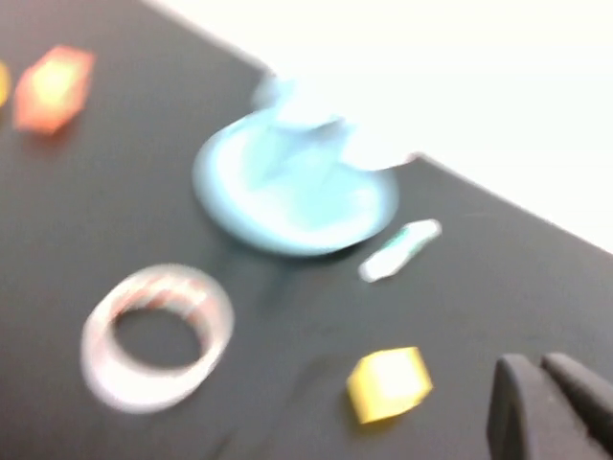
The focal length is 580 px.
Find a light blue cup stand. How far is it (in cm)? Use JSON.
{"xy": [273, 181], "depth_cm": 54.5}
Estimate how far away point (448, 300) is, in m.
0.52
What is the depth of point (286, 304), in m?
0.46
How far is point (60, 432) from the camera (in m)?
0.35
